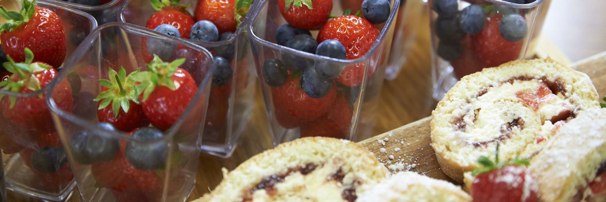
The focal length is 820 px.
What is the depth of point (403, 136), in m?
0.435
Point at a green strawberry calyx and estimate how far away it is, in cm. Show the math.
Pixel: (497, 163)
Edge pixels: (473, 170), (527, 159)
Span in the image = √((527 − 473)² + (170 − 159)²) = 55 px
Real span ≈ 2.4 cm
Distance = focal length × real span ÷ span in the image = 820 × 2.4 ÷ 55 = 35.8 cm
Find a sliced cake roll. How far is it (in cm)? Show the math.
Pixel: (506, 112)
Edge pixels: (432, 143), (588, 77)
Span in the image = √((588 − 432)² + (143 − 77)²) = 169 px
Real span ≈ 8.7 cm
Distance = focal length × real span ÷ span in the image = 820 × 8.7 ÷ 169 = 42.2 cm
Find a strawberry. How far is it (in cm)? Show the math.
Pixel: (165, 91)
Edge pixels: (163, 129), (165, 62)
Span in the image = √((165 − 163)² + (129 − 62)²) = 67 px
Real span ≈ 3.0 cm
Distance = focal length × real span ÷ span in the image = 820 × 3.0 ÷ 67 = 36.7 cm
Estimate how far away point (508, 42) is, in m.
0.455
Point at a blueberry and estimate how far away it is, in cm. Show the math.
Pixel: (147, 149)
Edge pixels: (143, 127), (150, 169)
Span in the image = √((150 − 143)² + (169 − 127)²) = 43 px
Real span ≈ 1.9 cm
Distance = focal length × real span ÷ span in the image = 820 × 1.9 ÷ 43 = 36.2 cm
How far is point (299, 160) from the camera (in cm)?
39.6
